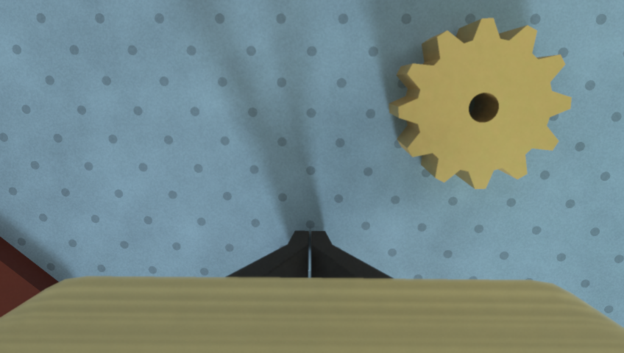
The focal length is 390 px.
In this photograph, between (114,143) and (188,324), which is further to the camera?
(114,143)

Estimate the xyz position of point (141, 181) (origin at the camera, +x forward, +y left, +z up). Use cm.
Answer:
(16.0, 6.9, -0.2)

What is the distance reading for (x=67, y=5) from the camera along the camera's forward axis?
14.6 centimetres

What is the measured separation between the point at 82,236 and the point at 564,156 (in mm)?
197

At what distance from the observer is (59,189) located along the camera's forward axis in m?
0.163

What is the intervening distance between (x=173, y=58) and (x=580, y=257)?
7.02 inches

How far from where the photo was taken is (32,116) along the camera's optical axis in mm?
156

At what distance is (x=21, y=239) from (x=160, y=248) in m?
0.061

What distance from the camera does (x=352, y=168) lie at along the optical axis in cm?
15.5

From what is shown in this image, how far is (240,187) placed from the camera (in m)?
0.159

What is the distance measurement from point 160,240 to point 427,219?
0.364ft

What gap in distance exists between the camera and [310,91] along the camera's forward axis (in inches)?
5.86

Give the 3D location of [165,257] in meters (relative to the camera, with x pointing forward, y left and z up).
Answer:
(0.168, 0.062, -0.034)

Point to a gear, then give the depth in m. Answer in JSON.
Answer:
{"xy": [496, 110], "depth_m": 0.127}

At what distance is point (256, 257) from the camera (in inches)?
6.52

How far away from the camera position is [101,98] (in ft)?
0.503

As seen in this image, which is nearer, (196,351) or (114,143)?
(196,351)
